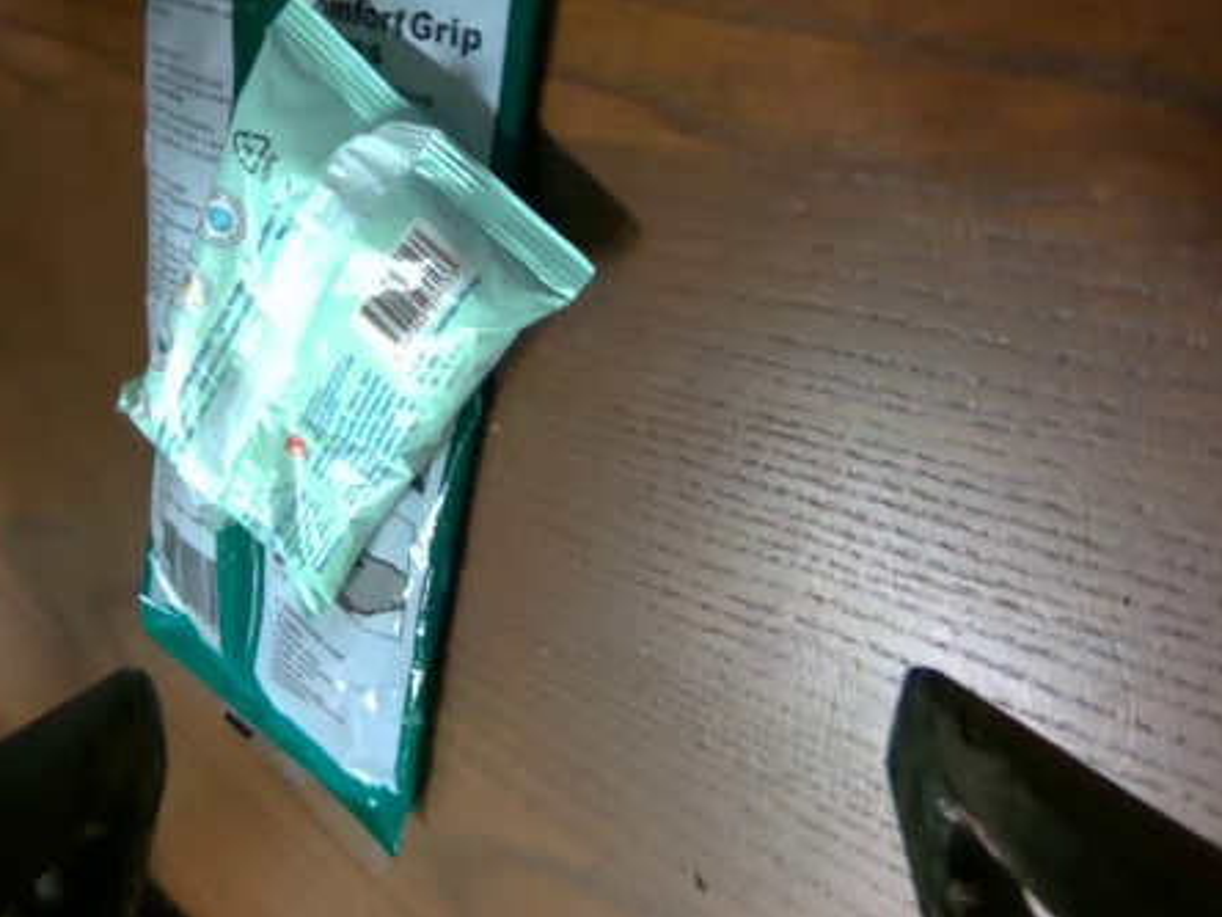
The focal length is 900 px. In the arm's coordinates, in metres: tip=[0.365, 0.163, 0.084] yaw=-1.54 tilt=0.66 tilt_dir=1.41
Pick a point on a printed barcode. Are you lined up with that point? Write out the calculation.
Printed barcode: pixel (425, 279)
Where the gripper would land if it went straight down: (827, 488)
Gap right in the picture ≈ -0.076 m
Gap up in the picture ≈ 0.034 m
Picture right, in the arm's axes = (cos(yaw), sin(yaw)) = (cos(-1.54), sin(-1.54)) = (0.031, -1.000)
Picture up, in the arm's axes = (-sin(yaw), cos(yaw)) = (1.000, 0.031)
Move = gap right × picture right + gap up × picture up = -0.076 × (0.031, -1.000) + 0.034 × (1.000, 0.031) = (0.032, 0.077) m
Goal = tip + move = (0.365, 0.163) + (0.032, 0.077) = (0.397, 0.240) m
Distance to move = √(0.032² + 0.077²) = 0.083 m
Lined up (within 0.02 m)? 0.083 ≥ 0.02, so no
